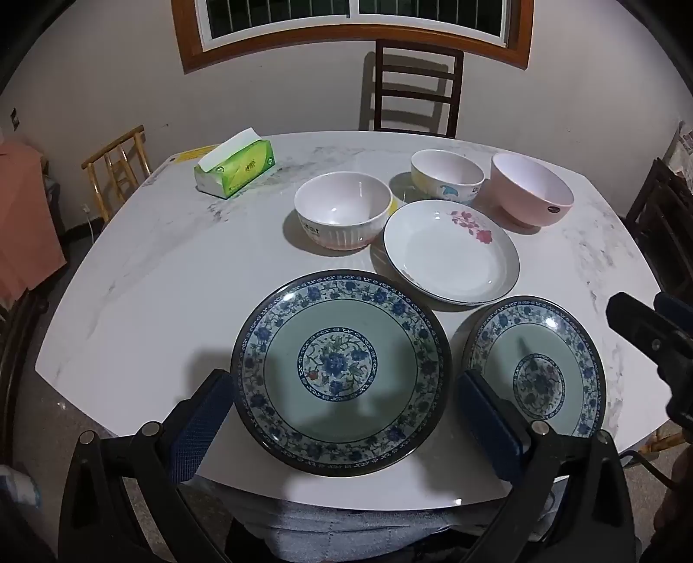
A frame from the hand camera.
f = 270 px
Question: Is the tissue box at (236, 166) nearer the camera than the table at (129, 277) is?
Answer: no

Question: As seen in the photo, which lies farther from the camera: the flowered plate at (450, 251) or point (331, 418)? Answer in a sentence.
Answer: Ranking the flowered plate at (450, 251) and point (331, 418) by depth, the farther comes out as the flowered plate at (450, 251).

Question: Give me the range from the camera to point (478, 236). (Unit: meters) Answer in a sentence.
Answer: From the lens, point (478, 236) is about 0.325 meters away.

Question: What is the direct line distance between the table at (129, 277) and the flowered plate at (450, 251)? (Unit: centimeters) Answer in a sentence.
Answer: distance from the table at (129, 277) to the flowered plate at (450, 251) is roughly 48.2 centimeters

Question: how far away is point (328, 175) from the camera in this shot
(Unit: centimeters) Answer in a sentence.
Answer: Point (328, 175) has a depth from the camera of 32.3 centimeters.

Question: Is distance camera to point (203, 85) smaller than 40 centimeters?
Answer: no

